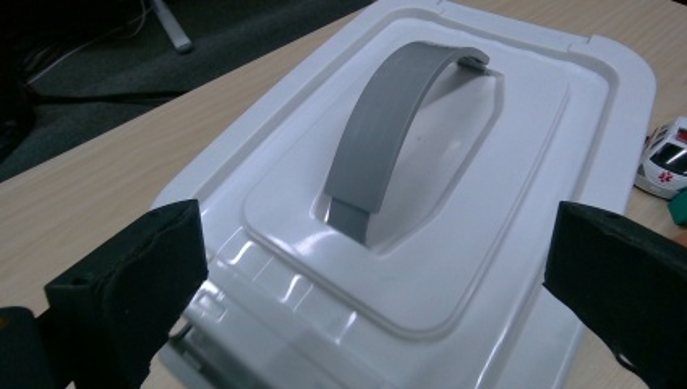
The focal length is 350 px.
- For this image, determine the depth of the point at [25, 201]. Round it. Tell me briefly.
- Depth: 33 centimeters.
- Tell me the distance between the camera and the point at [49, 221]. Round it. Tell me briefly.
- Maybe 32 centimeters.
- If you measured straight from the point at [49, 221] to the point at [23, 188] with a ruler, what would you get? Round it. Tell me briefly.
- Just about 6 centimeters.
